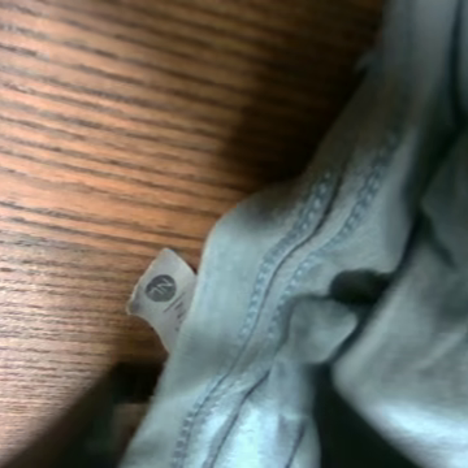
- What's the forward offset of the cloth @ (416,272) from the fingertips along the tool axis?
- 0.5cm
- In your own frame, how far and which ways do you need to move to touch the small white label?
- Left by 1.1cm / up by 2.1cm / forward by 0.4cm
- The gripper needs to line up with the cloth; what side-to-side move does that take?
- Right by 4.3cm
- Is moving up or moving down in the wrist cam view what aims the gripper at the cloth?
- Up
